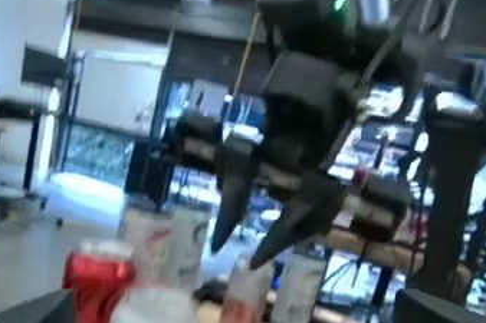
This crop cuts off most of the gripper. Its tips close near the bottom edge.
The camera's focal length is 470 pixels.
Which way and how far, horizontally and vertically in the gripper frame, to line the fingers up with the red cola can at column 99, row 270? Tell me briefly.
The gripper should go 0.092 metres left and 0.118 metres down.
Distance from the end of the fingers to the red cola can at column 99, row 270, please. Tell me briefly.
That's about 0.315 metres.
